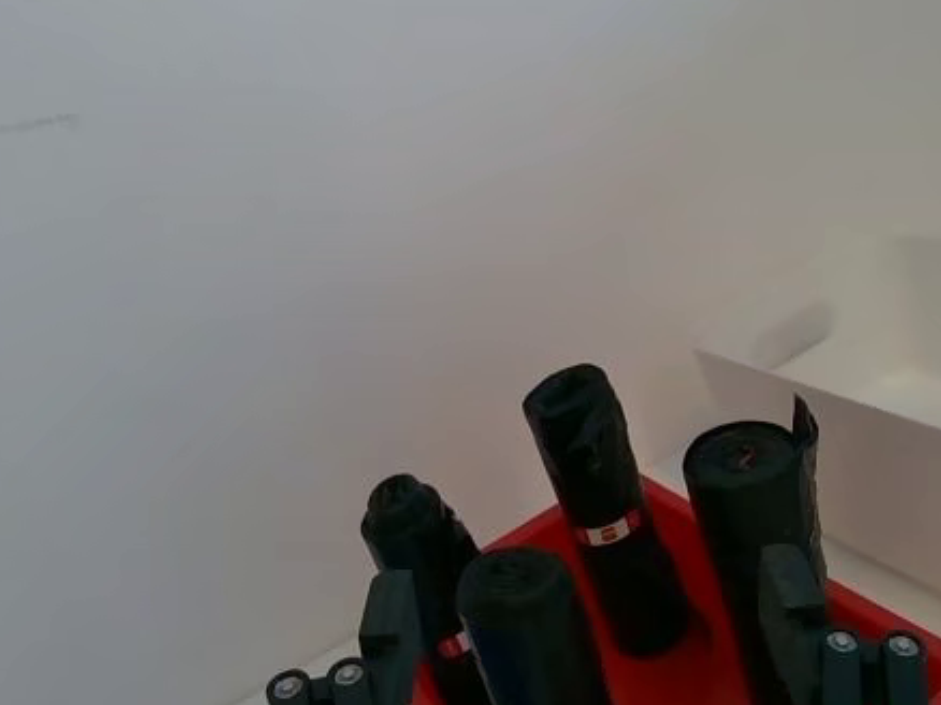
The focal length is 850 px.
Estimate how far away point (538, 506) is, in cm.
59.8
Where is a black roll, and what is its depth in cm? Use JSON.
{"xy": [576, 418], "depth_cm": 39.4}
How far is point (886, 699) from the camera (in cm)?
15.1
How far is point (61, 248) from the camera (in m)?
0.429
